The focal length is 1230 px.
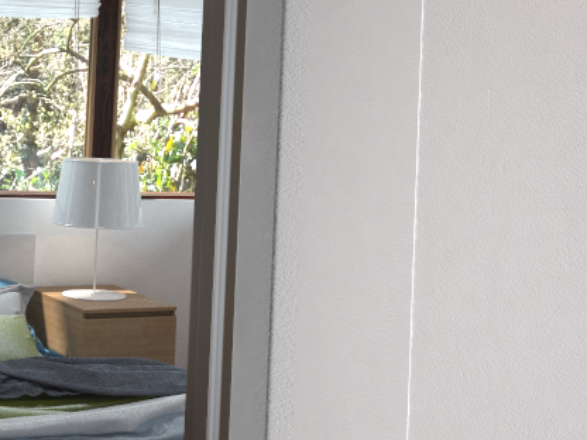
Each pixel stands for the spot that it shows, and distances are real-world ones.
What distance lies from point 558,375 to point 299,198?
1.25 feet

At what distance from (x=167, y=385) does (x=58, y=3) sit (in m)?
2.13

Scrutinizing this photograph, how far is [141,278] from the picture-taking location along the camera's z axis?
584 cm

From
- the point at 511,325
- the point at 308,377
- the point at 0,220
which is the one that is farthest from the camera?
the point at 0,220

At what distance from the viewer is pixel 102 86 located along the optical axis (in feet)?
18.9

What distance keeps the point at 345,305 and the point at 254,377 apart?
161mm

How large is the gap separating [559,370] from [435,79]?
0.92ft

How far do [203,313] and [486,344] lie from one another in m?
0.38

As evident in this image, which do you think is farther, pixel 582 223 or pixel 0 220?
pixel 0 220

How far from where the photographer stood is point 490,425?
111 cm

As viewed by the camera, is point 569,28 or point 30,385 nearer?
point 569,28

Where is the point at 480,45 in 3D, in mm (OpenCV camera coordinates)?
(164, -154, 1103)

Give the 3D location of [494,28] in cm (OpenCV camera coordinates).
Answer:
(17, -17, 109)

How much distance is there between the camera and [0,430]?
364 centimetres

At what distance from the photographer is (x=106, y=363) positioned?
440 cm

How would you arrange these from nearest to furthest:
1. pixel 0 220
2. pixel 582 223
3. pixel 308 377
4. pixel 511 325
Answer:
pixel 582 223, pixel 511 325, pixel 308 377, pixel 0 220

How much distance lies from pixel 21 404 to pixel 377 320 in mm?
2982

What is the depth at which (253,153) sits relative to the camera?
134cm

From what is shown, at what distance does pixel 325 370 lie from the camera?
1302 millimetres

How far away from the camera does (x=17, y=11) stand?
5452 mm

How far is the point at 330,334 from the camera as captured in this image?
4.24ft

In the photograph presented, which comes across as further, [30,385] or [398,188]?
[30,385]

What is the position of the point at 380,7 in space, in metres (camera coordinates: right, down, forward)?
(0.09, -0.21, 1.21)
